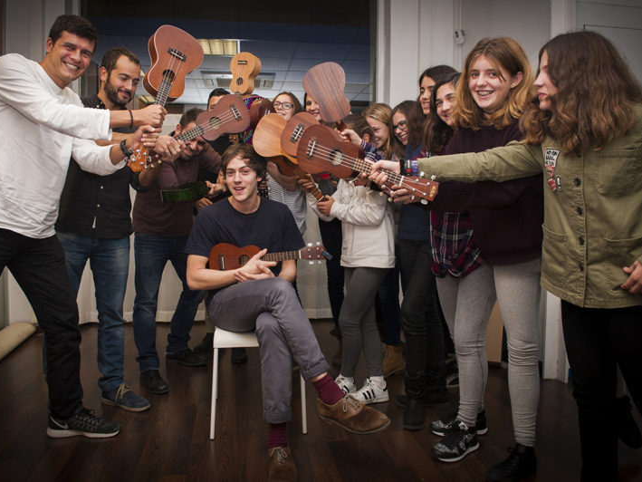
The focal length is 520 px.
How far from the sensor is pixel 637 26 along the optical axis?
2.86 m

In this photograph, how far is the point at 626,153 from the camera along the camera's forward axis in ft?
4.93

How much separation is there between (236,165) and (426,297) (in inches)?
43.0

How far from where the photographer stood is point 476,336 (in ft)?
7.01

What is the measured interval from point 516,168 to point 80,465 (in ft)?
6.59

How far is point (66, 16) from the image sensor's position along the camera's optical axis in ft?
6.84

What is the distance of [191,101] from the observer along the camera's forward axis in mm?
4112

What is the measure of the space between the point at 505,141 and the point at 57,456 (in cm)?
218

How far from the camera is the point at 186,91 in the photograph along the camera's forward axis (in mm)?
3909

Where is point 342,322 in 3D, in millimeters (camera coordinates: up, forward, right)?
(-414, 2644, 109)

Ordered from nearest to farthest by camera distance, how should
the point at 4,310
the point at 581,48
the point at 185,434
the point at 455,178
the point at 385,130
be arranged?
the point at 581,48 → the point at 455,178 → the point at 185,434 → the point at 385,130 → the point at 4,310

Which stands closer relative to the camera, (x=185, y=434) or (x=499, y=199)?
(x=499, y=199)

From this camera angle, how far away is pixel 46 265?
83.9 inches

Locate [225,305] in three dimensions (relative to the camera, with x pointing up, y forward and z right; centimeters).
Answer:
(-28, 229, -42)

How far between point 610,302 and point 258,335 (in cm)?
129

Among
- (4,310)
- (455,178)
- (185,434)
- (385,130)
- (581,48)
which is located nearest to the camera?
(581,48)

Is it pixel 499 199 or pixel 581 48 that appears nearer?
pixel 581 48

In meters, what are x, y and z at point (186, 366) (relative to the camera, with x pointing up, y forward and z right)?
(-0.80, 3.30, -0.85)

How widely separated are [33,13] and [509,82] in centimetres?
363

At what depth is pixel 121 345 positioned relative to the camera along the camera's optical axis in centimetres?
267

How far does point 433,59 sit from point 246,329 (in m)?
2.81

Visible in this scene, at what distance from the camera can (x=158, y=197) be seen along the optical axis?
2927 mm

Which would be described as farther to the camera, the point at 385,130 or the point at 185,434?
the point at 385,130
